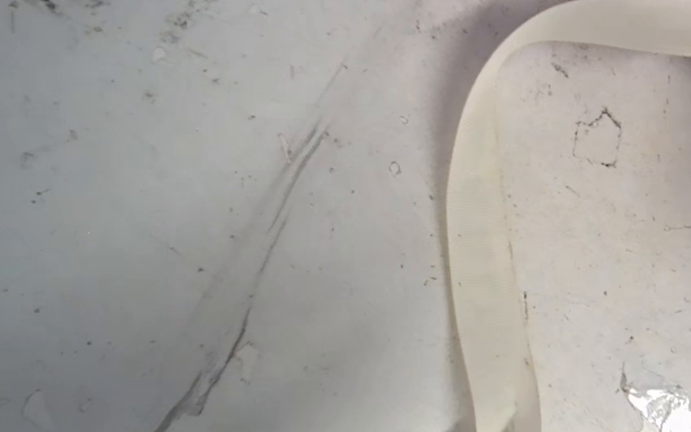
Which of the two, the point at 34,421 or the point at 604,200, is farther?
the point at 604,200

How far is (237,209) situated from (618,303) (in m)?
0.140

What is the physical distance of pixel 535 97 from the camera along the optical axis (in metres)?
0.206

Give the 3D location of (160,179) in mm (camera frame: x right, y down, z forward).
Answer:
(-56, -10, 193)

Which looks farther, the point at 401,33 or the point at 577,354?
the point at 401,33

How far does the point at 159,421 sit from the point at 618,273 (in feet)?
0.531

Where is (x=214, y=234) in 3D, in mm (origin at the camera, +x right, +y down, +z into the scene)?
(-39, 6, 190)

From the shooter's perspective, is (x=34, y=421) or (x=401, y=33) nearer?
(x=34, y=421)

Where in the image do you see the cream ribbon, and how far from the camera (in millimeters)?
(480, 226), 194 millimeters

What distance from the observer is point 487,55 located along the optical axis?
208mm

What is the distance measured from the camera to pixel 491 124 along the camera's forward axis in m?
0.203

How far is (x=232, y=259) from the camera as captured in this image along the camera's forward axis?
189mm

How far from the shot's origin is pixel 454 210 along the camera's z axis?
0.195 metres

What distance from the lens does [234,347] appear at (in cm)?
18.4

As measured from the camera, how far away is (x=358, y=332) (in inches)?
7.31

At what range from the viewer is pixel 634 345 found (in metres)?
0.188

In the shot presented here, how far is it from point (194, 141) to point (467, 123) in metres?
0.093

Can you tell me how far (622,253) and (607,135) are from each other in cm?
4.5
